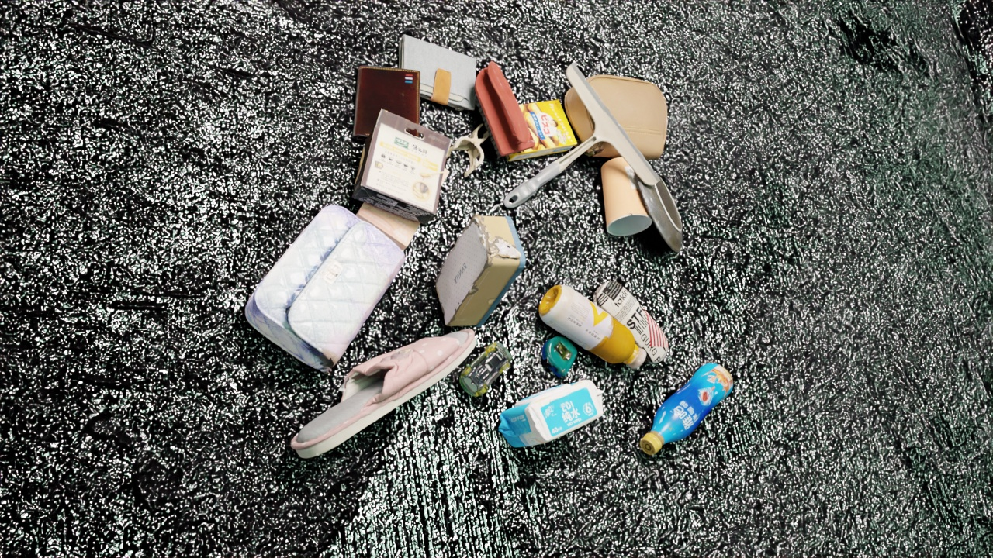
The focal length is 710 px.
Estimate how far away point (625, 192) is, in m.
1.211
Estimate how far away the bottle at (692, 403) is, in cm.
117.2
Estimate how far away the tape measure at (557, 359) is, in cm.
109.9
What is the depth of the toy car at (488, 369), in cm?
101.4
